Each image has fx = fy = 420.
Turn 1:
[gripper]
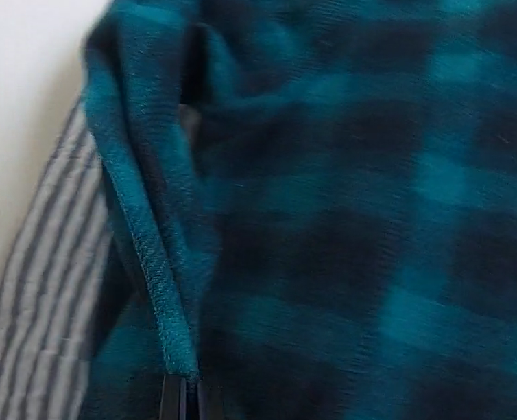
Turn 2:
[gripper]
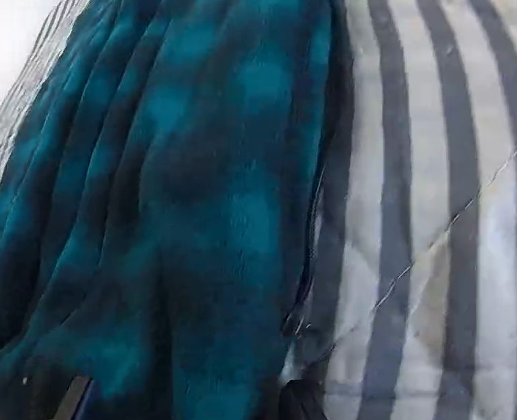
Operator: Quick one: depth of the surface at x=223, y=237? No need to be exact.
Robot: About 13 cm from the camera.
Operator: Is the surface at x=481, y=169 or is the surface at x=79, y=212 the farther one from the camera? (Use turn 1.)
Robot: I think the surface at x=79, y=212.
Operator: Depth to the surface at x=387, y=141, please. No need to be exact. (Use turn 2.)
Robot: The camera is 13 cm from the surface at x=387, y=141.
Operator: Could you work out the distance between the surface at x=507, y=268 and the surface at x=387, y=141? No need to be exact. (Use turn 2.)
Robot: Roughly 6 cm.
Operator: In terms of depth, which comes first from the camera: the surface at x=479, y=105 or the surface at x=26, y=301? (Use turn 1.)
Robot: Looks like the surface at x=479, y=105.
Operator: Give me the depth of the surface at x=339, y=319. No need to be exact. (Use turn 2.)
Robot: Roughly 11 cm.
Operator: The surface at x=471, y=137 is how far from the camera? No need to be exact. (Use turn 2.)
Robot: It's roughly 11 cm from the lens.
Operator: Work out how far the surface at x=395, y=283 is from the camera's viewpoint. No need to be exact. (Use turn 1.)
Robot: 18 cm.
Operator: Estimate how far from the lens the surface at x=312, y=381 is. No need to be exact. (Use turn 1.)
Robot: 17 cm or so.
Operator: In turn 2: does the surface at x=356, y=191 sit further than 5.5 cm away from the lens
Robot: yes
